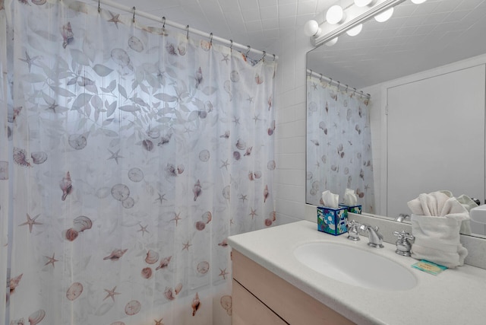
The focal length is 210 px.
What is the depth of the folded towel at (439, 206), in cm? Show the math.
Edges: (407, 202), (471, 229)
True span ~ 26.8 cm
Apparent span = sqrt((471 - 407)**2 + (229 - 202)**2) = 69 px
Distance from the camera = focal length * true span / apparent span = 210 * 26.8 / 69 = 81.6 cm
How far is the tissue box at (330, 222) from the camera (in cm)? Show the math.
Edges: (317, 220), (347, 220)
True span ~ 16.8 cm
Apparent span = 347 - 317 = 30 px
Distance from the camera = focal length * true span / apparent span = 210 * 16.8 / 30 = 117.6 cm
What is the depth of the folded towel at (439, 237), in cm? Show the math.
Edges: (411, 251), (467, 251)
True span ~ 20.6 cm
Apparent span = 467 - 411 = 56 px
Distance from the camera = focal length * true span / apparent span = 210 * 20.6 / 56 = 77.2 cm
